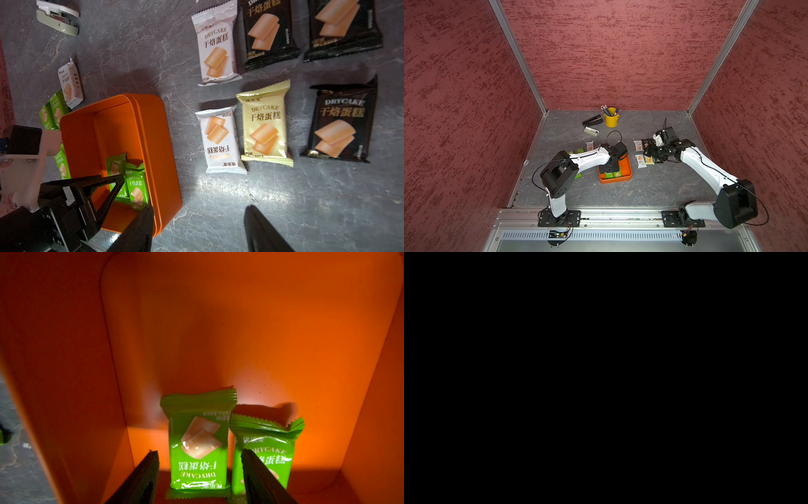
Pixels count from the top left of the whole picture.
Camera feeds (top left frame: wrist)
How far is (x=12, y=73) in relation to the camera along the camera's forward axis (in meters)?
0.46

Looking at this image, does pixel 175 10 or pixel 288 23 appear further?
pixel 175 10

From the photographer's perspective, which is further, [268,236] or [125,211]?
[125,211]

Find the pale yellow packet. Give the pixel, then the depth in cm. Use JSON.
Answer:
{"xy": [265, 122], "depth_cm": 17.5}

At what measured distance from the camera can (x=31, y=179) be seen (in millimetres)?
173

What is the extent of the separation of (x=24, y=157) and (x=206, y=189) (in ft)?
0.73

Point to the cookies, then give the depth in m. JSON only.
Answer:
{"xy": [270, 27], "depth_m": 0.163}

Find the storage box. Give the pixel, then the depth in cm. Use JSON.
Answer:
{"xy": [156, 135], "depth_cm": 21.6}

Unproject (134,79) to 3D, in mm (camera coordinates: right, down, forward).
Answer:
(-114, -73, 263)

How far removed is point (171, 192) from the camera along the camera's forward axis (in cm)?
22.9

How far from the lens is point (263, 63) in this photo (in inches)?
6.93

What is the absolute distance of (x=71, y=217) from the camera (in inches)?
7.06

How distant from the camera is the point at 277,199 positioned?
0.636ft

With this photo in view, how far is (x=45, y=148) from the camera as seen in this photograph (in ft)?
0.61

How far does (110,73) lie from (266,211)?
0.33m

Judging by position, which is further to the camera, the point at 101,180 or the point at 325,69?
the point at 101,180

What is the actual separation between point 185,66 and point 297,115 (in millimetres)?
153

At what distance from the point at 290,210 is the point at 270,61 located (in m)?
0.16

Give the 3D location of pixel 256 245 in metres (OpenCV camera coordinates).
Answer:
(0.028, 0.058, 0.082)

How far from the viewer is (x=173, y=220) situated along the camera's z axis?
0.26m

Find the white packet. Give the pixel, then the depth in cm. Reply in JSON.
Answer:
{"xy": [215, 41], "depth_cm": 18.6}

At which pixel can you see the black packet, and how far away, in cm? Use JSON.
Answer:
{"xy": [339, 123], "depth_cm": 14.8}
